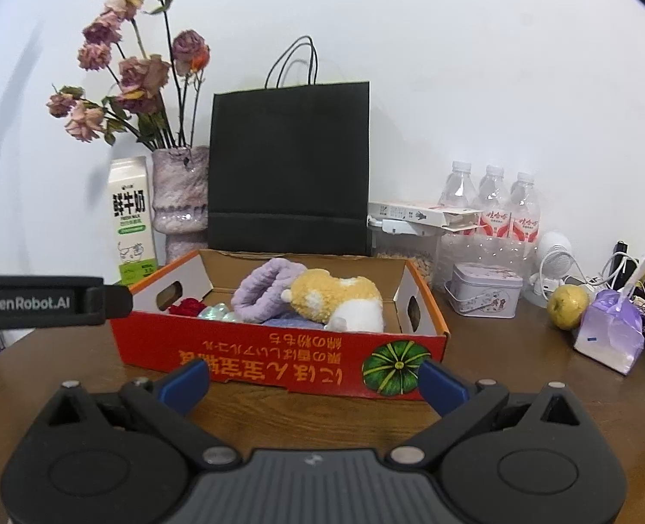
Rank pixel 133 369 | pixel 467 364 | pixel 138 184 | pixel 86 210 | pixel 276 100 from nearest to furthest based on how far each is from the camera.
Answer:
pixel 133 369
pixel 467 364
pixel 276 100
pixel 138 184
pixel 86 210

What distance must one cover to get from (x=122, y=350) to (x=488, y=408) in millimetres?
339

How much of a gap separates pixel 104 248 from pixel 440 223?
30.88 inches

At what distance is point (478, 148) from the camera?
1.620 ft

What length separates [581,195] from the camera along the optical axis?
0.466 m

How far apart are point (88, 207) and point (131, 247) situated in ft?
1.191

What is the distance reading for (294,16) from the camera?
480mm

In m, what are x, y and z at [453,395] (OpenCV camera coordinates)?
(0.045, 0.045, 0.096)

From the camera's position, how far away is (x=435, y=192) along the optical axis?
533 millimetres

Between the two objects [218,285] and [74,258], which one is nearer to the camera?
[218,285]

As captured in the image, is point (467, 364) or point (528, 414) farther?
point (467, 364)

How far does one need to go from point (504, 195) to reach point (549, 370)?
1.020 ft

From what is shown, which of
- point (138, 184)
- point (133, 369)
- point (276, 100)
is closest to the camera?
point (133, 369)

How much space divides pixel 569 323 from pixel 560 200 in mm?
259

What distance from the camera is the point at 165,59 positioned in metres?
0.538

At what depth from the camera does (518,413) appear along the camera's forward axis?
0.235 ft

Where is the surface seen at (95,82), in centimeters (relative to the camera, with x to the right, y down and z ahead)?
(-58.1, -48.5, 57.6)

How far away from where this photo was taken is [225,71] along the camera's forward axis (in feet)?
1.744

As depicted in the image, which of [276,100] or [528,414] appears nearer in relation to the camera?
[528,414]

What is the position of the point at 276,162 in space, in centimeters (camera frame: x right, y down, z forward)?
(-6.7, -14.8, 45.7)

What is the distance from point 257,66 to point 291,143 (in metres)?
0.229

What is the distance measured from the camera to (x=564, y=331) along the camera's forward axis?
38.2 cm

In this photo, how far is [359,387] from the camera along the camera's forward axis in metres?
0.262
